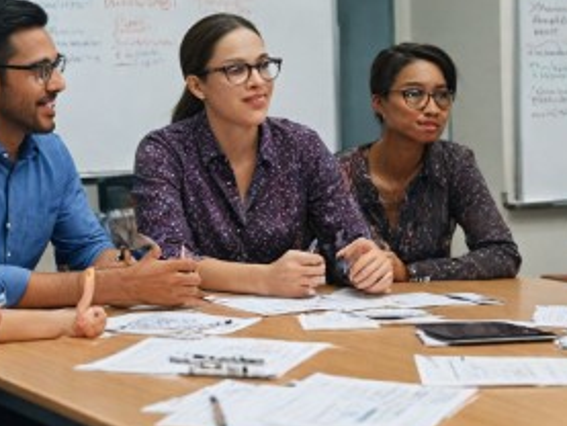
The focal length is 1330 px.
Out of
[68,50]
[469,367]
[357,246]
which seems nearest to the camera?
[469,367]

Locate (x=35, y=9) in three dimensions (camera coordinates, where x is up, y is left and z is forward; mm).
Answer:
(446, 542, 2906)

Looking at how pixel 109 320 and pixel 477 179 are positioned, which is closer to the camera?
pixel 109 320

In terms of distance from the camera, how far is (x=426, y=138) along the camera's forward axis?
11.1ft

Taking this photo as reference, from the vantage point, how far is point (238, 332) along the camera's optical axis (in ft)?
7.79

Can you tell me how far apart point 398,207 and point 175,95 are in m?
2.27

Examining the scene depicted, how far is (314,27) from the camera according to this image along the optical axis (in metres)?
5.89

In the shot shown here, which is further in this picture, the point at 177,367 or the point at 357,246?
the point at 357,246

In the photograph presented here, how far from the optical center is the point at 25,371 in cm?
207

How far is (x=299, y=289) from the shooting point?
2.83 metres

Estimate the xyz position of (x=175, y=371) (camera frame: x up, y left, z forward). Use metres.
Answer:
(-0.23, 0.16, 1.99)

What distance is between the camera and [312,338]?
7.55 feet

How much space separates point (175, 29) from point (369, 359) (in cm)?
364

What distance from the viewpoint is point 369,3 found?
6147 millimetres

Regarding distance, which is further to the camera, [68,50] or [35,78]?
[68,50]

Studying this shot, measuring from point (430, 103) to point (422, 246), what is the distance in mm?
367

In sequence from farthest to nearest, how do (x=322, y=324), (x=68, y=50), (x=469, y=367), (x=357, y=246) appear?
(x=68, y=50)
(x=357, y=246)
(x=322, y=324)
(x=469, y=367)

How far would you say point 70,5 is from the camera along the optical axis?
534 centimetres

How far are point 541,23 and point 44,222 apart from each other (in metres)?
3.18

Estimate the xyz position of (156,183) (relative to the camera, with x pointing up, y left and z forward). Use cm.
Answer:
(7, 29, 310)

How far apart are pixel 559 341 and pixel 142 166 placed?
4.10 ft

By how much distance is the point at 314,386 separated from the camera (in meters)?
1.85

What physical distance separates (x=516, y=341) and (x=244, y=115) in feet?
3.63
